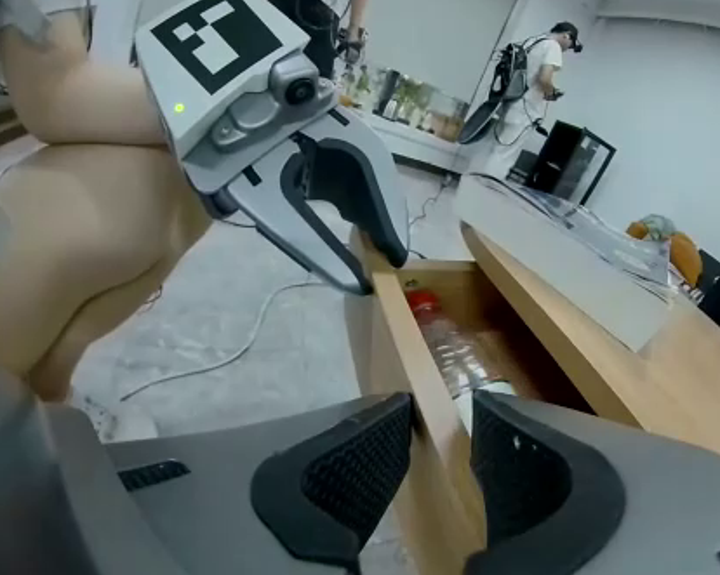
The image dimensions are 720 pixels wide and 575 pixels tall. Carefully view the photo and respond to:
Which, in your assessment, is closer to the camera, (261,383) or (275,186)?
(275,186)

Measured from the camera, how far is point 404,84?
2145 millimetres

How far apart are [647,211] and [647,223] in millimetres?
543

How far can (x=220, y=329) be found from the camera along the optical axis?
2.057 ft

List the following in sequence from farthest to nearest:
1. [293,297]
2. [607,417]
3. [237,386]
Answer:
[293,297], [237,386], [607,417]

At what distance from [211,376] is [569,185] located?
275.2cm

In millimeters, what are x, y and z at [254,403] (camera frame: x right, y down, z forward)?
(-214, 226, 512)

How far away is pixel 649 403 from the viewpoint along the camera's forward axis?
0.070m

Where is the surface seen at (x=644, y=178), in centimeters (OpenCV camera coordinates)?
(239.2, -95.8, 128.5)

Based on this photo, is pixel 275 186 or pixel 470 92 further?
pixel 470 92

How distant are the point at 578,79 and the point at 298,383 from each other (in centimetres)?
369.7

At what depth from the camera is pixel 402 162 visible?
8.207 feet

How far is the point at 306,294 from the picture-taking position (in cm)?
76.9

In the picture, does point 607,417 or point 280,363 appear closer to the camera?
point 607,417

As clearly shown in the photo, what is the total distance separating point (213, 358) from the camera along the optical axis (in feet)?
1.860

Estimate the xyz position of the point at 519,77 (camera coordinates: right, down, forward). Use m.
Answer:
(0.969, -1.429, 1.214)

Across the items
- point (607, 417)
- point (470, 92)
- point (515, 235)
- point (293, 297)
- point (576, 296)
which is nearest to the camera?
point (607, 417)

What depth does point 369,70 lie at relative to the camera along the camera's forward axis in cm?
207.2

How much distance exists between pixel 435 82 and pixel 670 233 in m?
2.526

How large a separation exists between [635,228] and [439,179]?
1.837 m

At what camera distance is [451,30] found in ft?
5.814

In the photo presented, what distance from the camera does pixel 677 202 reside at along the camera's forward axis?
103.6cm

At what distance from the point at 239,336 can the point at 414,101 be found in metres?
2.678
